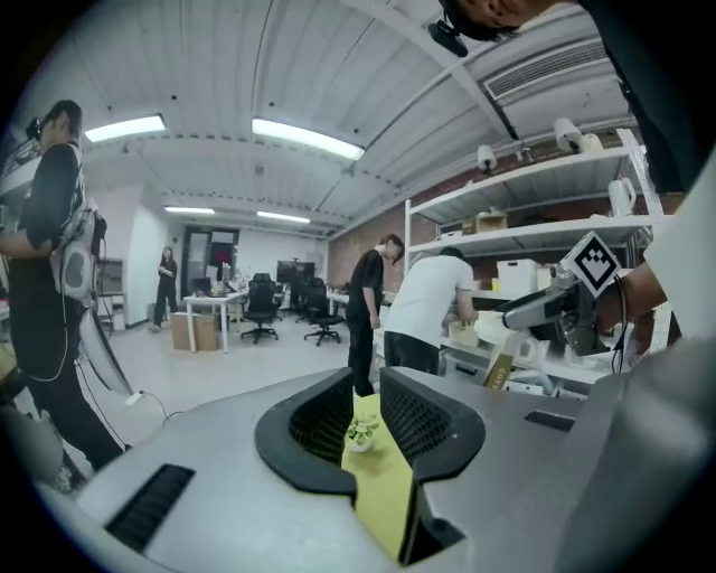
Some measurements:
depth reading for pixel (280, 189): 10 ft
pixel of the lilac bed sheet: Not in view
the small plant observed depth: 1 ft
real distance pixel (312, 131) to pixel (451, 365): 8 ft
